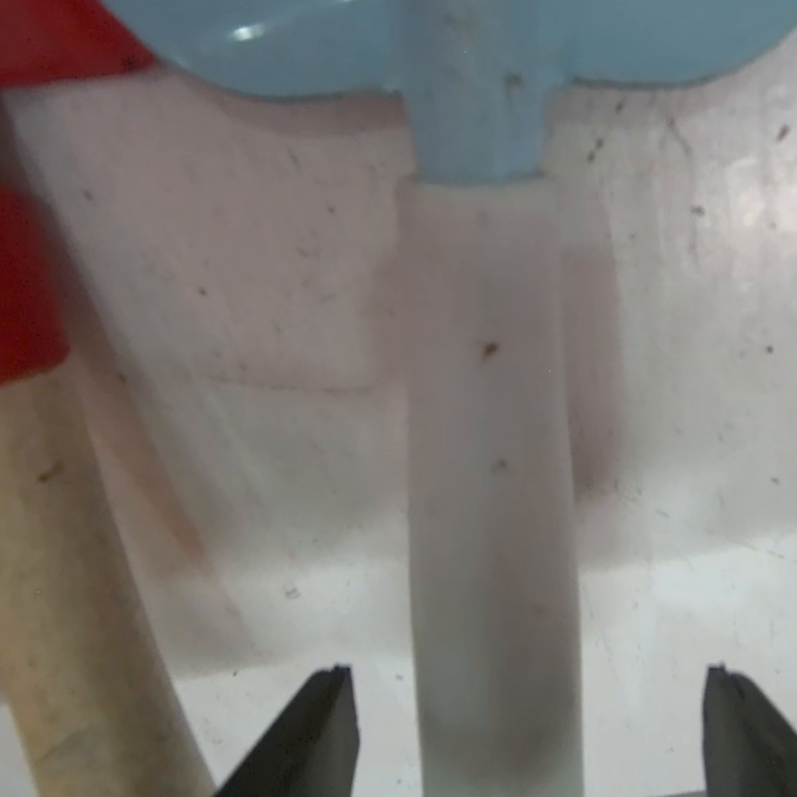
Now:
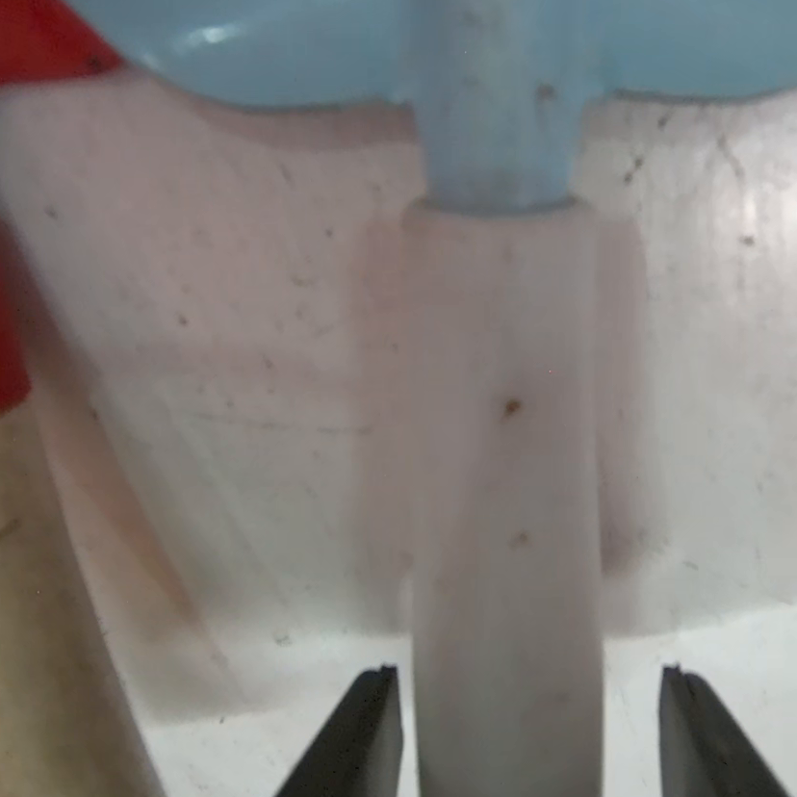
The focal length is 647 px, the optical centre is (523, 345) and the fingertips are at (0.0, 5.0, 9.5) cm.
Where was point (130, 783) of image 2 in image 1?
[158, 706]
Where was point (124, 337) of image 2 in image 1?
[150, 307]
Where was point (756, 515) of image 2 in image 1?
[718, 464]
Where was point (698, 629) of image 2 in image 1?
[671, 575]
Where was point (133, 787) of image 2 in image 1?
[160, 710]
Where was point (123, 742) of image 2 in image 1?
[151, 669]
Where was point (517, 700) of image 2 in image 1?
[498, 610]
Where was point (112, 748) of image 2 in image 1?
[142, 673]
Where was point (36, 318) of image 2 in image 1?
[73, 291]
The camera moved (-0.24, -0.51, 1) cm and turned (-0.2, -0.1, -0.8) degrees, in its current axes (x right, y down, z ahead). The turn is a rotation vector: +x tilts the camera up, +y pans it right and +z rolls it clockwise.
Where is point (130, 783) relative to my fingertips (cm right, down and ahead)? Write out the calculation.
Same point in image 1: (158, 706)
Lens distortion: small
With the camera's turn undone = (158, 706) rotated by (0.2, 0.1, 0.8) degrees = (155, 698)
Disparity in y = 698 - 783 = -85 px
Pixels from centre = 698 - 345 = 353 px
Depth = (focal length * move down - pixels from centre * move ahead) / disparity = (647 * (-0.51) - 353 * 1) / (-85) = (-329.97 - 353) / (-85) = -682.97 / (-85) = 8.0 cm
Right of the camera ~ -4.9 cm
Down from the camera ~ 5.1 cm
Offset = (right, down, depth) - fingertips = (-4.9, 5.1, 8.0) - (0.0, 5.0, 9.5) = (-4.9, 0.1, -1.5) cm
Between the fingers? maybe
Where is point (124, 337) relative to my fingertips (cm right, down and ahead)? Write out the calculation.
Same point in image 1: (150, 307)
Lens distortion: small
With the camera's turn undone = (150, 307) rotated by (0.2, 0.1, 0.8) degrees = (152, 300)
Disparity in y = 300 - 337 = -37 px
Pixels from centre = 300 - 345 = -45 px
Depth = (focal length * move down - pixels from centre * move ahead) / disparity = (647 * (-0.51) - (-45) * 1) / (-37) = (-329.97 - (-45)) / (-37) = -284.97 / (-37) = 7.7 cm
Right of the camera = (x - centre x) * depth / focal length = (124 - 523) * 7.7 / 647 = -4.7 cm
Down from the camera = (y - centre y) * depth / focal length = (337 - 345) * 7.7 / 647 = -0.1 cm
Offset = (right, down, depth) - fingertips = (-4.7, -0.1, 7.7) - (0.0, 5.0, 9.5) = (-4.7, -5.1, -1.8) cm
Between the fingers? no
